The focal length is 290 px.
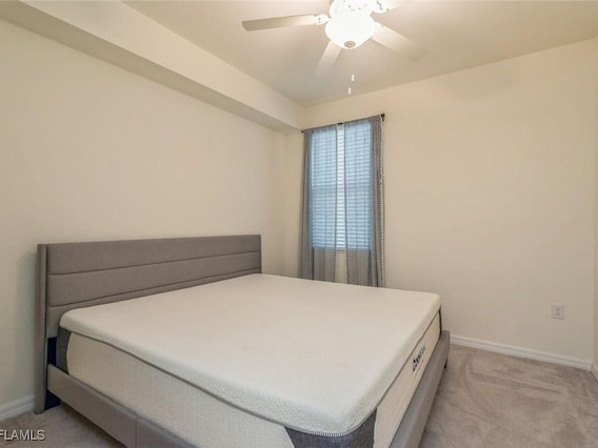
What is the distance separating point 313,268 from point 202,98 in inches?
87.1

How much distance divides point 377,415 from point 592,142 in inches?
106

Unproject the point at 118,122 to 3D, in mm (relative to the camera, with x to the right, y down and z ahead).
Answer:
(-1371, -775, 2270)

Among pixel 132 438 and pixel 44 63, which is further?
pixel 44 63

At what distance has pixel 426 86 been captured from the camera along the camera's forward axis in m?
2.92

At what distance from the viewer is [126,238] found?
2322 millimetres

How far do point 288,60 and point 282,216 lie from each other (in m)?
1.88

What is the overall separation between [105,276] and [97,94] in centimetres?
130

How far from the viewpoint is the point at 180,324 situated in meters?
1.63

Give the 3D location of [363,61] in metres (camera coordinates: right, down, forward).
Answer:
(0.60, -1.49, 2.64)

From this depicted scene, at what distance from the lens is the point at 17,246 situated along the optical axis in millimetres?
1808

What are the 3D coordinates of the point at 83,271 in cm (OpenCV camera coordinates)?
(-140, 31, 195)

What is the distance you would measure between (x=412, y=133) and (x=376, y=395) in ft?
8.87

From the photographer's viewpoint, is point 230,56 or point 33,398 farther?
point 230,56

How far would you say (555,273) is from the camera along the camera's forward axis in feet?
7.67

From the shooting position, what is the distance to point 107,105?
2207mm

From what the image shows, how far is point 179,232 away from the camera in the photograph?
2.69 metres

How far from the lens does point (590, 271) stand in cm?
222

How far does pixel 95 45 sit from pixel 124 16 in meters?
0.28

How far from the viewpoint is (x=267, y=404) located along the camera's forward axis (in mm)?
946

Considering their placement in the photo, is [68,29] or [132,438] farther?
[68,29]

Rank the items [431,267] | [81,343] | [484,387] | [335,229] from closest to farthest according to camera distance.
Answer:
[81,343] → [484,387] → [431,267] → [335,229]

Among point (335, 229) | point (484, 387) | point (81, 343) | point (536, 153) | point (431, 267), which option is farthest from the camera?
point (335, 229)
